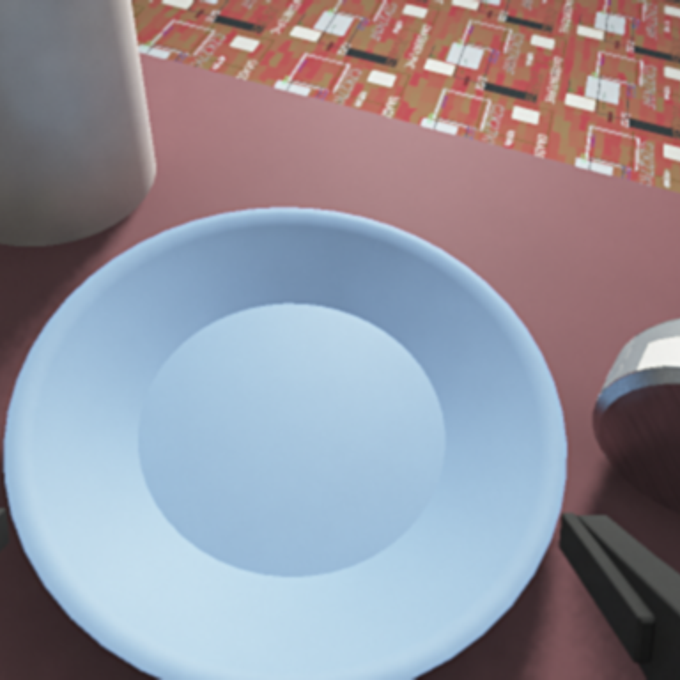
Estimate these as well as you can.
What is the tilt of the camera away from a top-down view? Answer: 36°
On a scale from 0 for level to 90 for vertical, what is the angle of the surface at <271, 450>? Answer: 0°
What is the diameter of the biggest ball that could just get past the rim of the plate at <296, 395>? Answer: 205 mm
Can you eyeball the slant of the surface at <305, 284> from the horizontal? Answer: 28°
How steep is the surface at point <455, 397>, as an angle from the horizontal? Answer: 28°
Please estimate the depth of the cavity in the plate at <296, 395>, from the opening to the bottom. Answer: 21 mm
